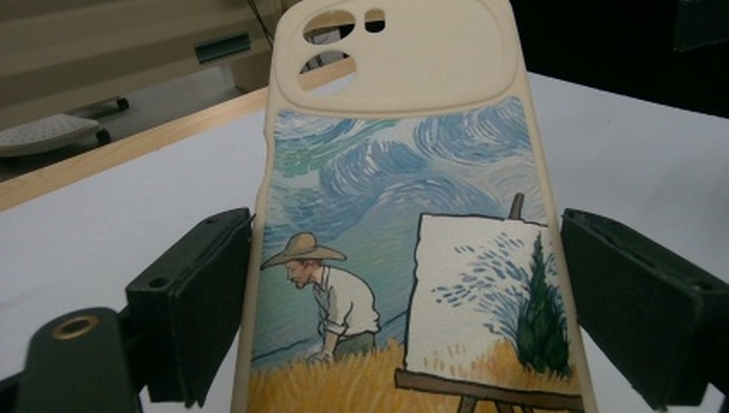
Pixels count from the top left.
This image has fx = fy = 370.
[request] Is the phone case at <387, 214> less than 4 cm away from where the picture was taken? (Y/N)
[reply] N
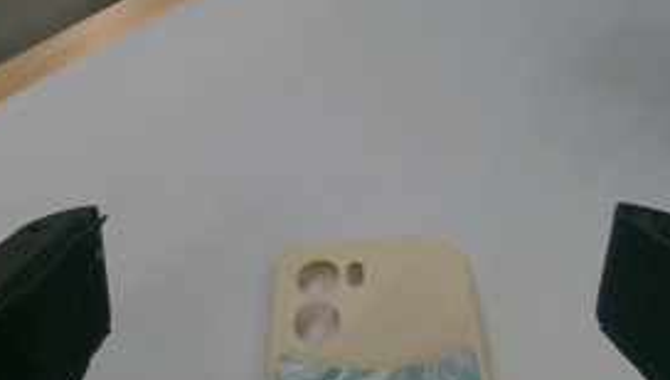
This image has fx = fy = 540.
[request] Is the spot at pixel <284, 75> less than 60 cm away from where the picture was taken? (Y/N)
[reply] Y
